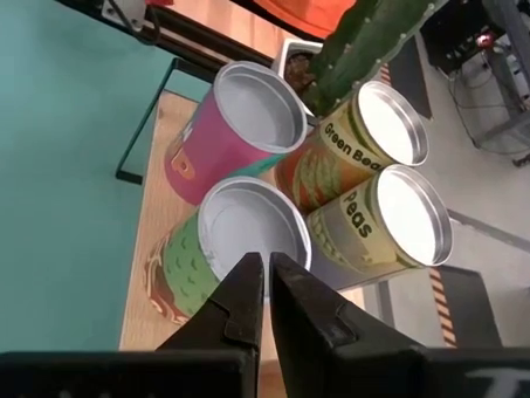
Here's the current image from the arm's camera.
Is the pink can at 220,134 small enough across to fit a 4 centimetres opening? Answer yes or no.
No.

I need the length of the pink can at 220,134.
~10 centimetres.

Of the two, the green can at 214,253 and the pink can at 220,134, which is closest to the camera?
The green can.

